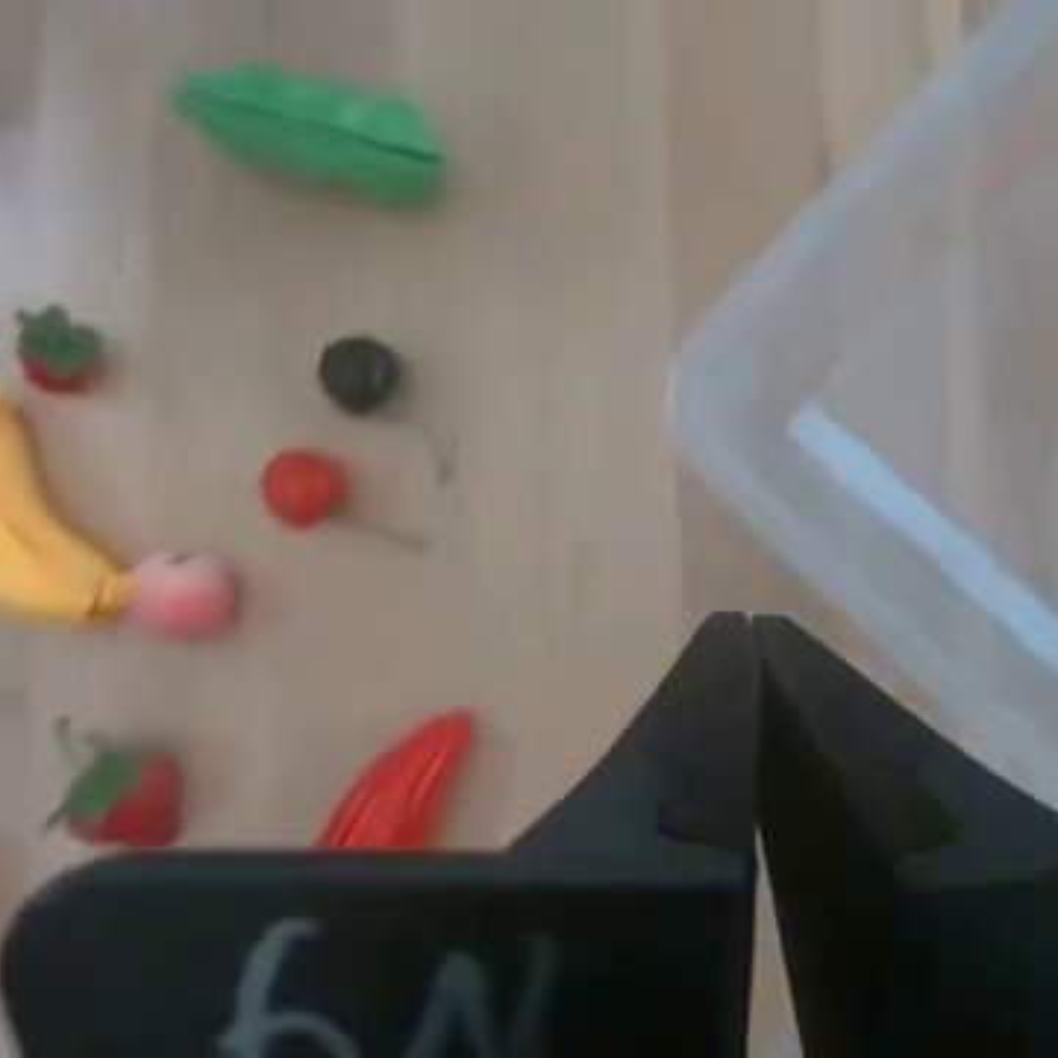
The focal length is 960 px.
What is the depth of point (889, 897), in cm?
5.7
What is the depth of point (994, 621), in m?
0.285
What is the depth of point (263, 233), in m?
0.332
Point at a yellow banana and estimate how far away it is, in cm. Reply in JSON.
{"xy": [33, 571], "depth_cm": 30.8}
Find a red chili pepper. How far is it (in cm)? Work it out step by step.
Pixel: (386, 812)
Edge pixels: (375, 765), (439, 813)
Span in pixels = √((439 - 375)² + (813 - 765)²) = 80 px
Physical span ≈ 2.5 cm
Depth = focal length · physical span / span in pixels = 960 · 2.5 / 80 = 30.0 cm
